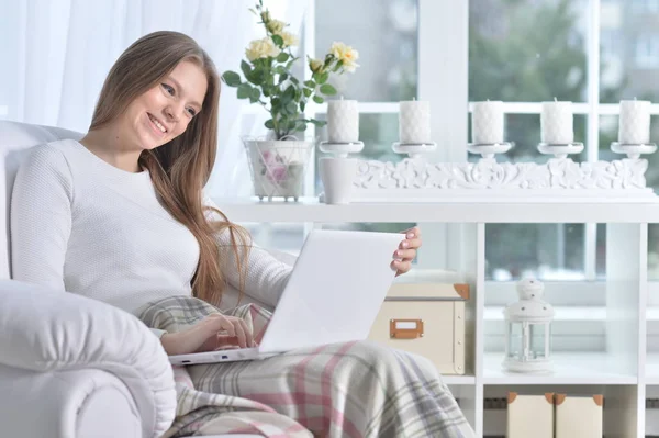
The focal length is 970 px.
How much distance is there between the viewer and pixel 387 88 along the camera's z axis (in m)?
2.97

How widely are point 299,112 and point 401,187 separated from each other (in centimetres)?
34

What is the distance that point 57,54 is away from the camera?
2.71 meters

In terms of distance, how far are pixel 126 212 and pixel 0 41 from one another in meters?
1.15

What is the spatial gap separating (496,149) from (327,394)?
1.35 metres

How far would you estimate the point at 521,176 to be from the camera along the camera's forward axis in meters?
2.66

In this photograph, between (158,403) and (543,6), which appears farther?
(543,6)

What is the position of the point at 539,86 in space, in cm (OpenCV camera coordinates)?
(64, -41, 296)

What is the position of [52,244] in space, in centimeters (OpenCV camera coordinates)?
(-51, 5, 178)

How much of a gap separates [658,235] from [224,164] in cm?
137

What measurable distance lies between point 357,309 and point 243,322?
20 centimetres

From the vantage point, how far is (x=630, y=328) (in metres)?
2.56

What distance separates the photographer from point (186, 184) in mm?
2104

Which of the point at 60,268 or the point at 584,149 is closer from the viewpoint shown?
the point at 60,268

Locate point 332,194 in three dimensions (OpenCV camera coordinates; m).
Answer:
(0.01, -0.06, 2.47)

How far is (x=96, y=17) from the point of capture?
2.66 meters

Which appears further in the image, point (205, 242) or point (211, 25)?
point (211, 25)

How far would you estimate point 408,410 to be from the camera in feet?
4.77

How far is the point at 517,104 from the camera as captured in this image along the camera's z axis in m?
2.96

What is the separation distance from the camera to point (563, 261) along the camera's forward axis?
3021mm

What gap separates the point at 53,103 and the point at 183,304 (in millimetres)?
1084

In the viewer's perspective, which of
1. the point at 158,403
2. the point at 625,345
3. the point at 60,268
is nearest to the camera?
the point at 158,403

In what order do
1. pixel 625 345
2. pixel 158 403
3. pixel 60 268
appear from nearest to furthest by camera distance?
pixel 158 403, pixel 60 268, pixel 625 345
